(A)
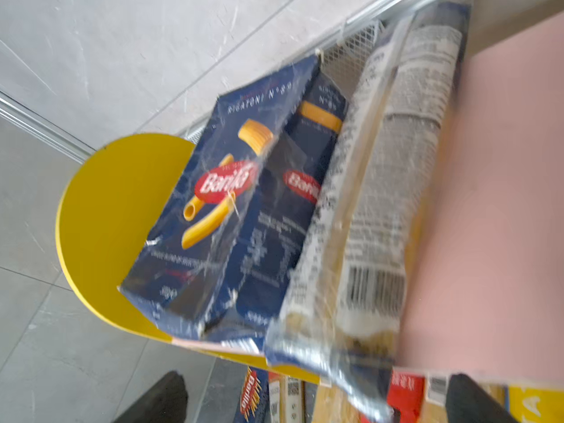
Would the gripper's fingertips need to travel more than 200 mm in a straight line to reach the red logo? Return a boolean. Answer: false
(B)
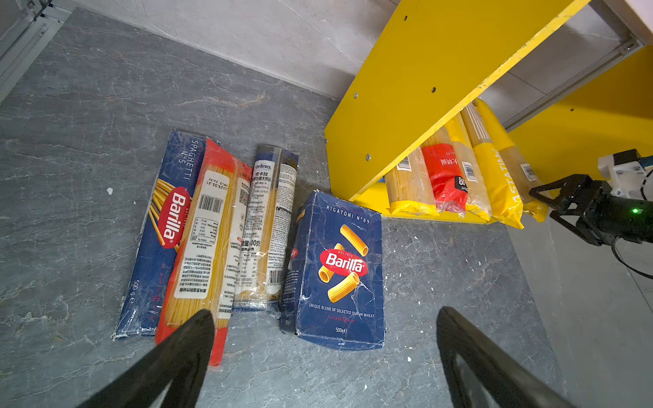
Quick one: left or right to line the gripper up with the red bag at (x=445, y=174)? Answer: right
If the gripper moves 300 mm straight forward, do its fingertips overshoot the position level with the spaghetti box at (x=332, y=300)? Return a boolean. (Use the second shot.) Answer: true
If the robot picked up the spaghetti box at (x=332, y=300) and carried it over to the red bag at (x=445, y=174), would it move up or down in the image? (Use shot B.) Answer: up
